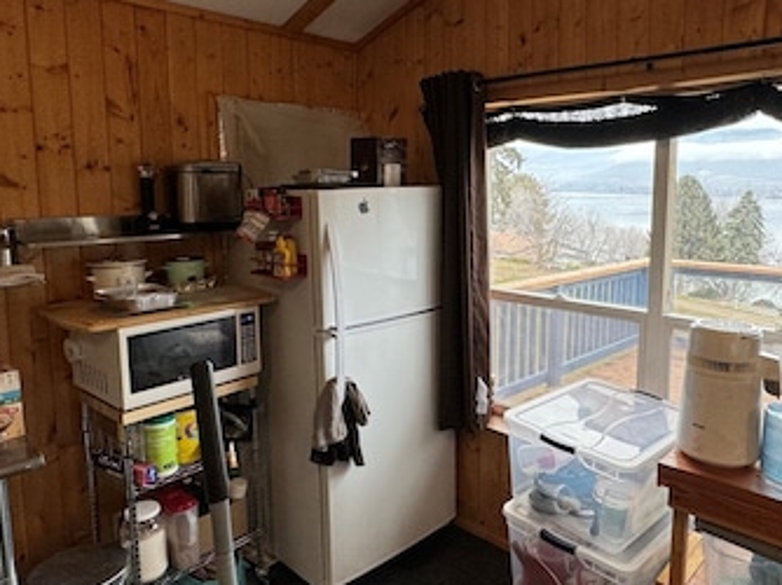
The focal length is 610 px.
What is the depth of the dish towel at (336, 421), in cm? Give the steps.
Endpoints: (347, 377), (336, 466)
True span: about 32.2 cm
Apparent span = sqrt((347 - 336)^2 + (466 - 377)^2) = 90 px
Depth = focal length * true span / apparent span = 610 * 32.2 / 90 = 218.2 cm
